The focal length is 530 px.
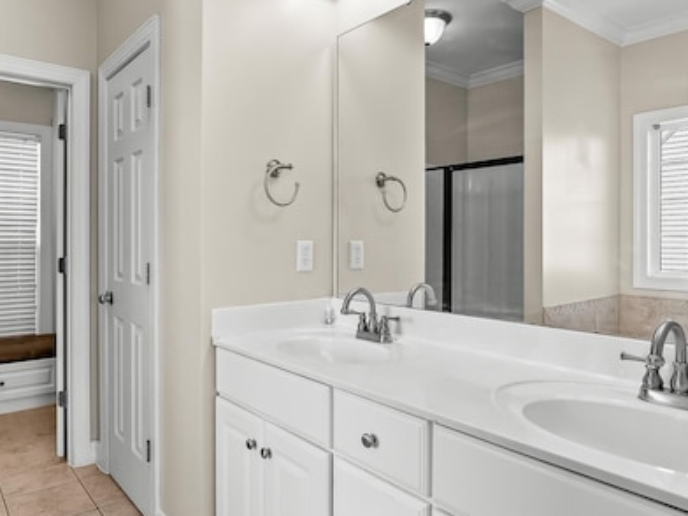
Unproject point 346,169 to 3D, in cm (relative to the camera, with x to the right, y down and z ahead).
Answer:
(0, -36, 213)

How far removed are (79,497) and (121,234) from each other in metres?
1.26

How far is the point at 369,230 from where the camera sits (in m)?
2.09

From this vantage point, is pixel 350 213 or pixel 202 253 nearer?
pixel 202 253

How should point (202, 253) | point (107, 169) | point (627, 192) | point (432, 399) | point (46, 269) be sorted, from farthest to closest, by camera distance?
1. point (46, 269)
2. point (107, 169)
3. point (202, 253)
4. point (627, 192)
5. point (432, 399)

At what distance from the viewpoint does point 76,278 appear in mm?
2664

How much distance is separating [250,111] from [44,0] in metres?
1.61

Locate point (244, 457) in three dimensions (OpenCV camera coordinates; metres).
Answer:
(-0.32, 0.63, 1.66)

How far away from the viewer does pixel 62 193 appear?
8.90 ft

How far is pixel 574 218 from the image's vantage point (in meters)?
1.53

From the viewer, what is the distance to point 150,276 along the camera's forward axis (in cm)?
210

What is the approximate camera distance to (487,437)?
100cm

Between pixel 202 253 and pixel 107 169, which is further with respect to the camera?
pixel 107 169

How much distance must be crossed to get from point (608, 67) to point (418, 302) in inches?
35.6

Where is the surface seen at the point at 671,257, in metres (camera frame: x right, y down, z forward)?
(0.77, 0.00, 1.34)

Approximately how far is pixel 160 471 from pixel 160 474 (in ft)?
0.05

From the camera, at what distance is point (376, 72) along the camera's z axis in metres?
2.07

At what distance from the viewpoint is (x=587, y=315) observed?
1.48m

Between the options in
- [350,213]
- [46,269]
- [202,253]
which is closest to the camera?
[202,253]

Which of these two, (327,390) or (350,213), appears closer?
(327,390)

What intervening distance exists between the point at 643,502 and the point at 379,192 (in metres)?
1.42

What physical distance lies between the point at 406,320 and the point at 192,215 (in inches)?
33.3

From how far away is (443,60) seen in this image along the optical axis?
184 centimetres
